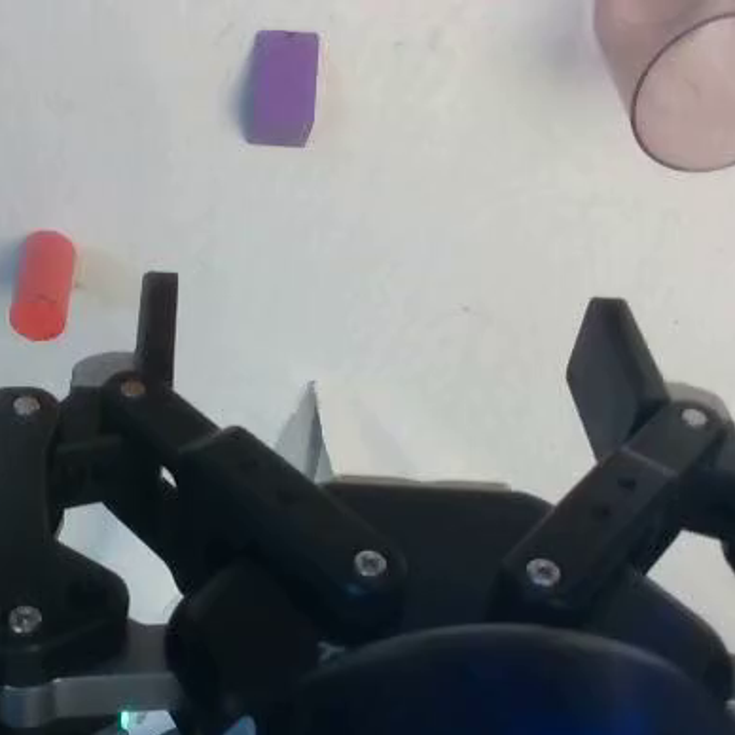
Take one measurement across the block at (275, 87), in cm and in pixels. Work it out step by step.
Real span ≈ 3.0 cm
Edges: (251, 86), (315, 90)
Span in pixels = sqrt((315 - 251)^2 + (90 - 86)^2) = 64 px
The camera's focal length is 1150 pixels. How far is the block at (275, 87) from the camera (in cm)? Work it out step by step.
Distance from the camera = focal length * real span / span in pixels = 1150 * 3.0 / 64 = 53.9 cm
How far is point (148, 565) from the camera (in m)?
0.806
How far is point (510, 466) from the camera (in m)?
0.738
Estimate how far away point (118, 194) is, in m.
0.598
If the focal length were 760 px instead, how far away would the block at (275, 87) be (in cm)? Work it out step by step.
Distance from the camera = focal length * real span / span in pixels = 760 * 3.0 / 64 = 35.6 cm
